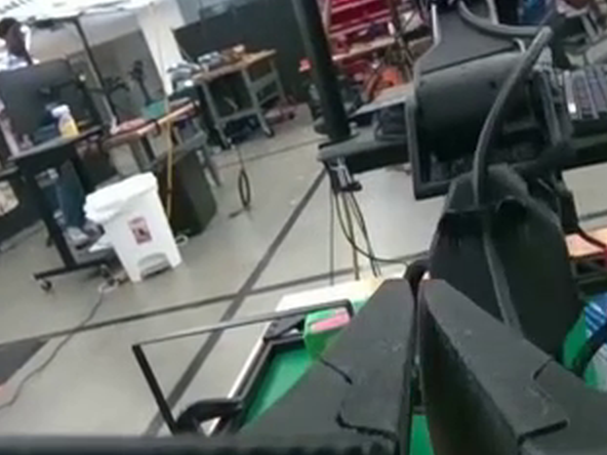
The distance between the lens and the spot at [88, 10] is 529.2 cm.
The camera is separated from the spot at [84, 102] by 443.7 cm.
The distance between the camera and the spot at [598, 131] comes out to 103.1 cm.
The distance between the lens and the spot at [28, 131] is 412.3 cm.
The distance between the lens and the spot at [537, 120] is 31.7 cm.
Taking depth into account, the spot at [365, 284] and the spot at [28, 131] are 371.6 cm apart.
